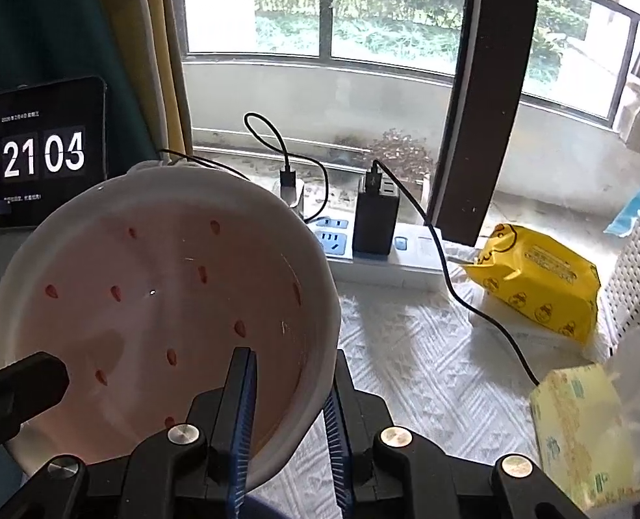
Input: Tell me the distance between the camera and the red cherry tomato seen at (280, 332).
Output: red cherry tomato not found
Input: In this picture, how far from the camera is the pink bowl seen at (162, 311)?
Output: 16.0 cm
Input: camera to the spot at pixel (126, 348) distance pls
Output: 15.1 cm
